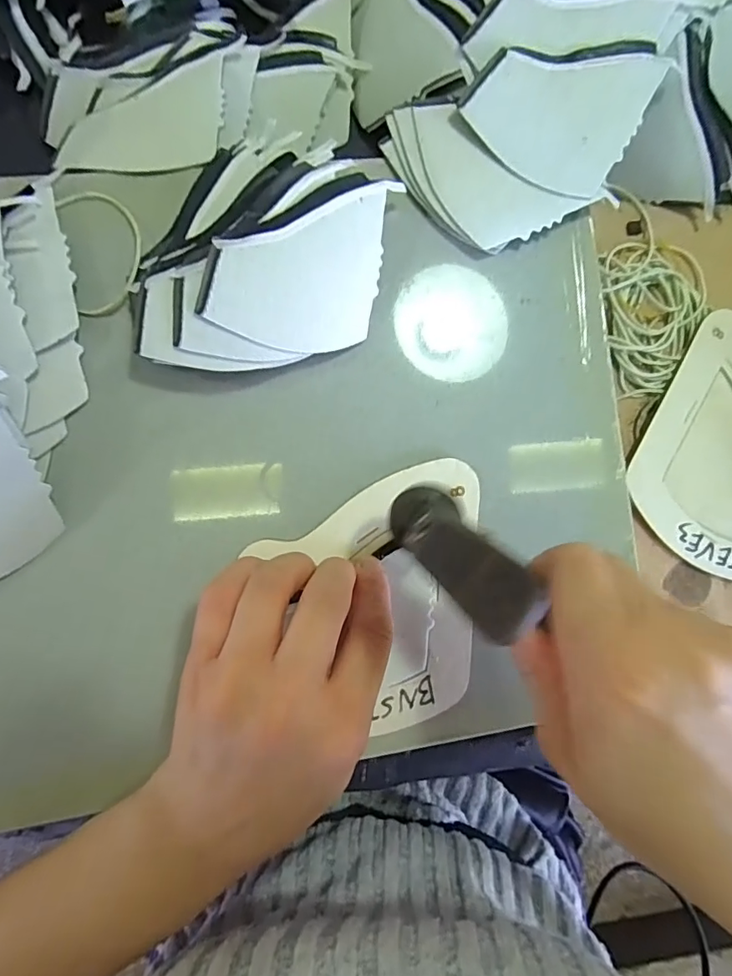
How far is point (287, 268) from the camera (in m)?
0.21
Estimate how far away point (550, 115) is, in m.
0.23
